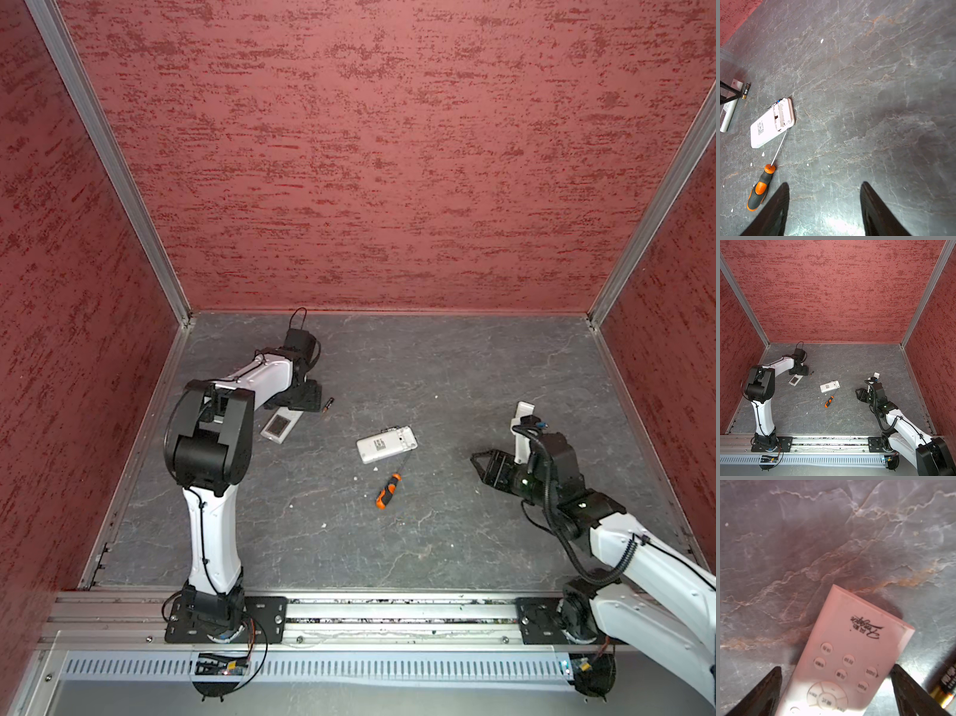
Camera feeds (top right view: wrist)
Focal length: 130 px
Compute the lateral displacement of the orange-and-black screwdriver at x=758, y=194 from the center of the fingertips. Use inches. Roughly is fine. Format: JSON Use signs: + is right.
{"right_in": -4}

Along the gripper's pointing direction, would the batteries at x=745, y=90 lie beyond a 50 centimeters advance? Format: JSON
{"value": false}

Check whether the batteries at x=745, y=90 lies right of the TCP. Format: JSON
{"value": false}

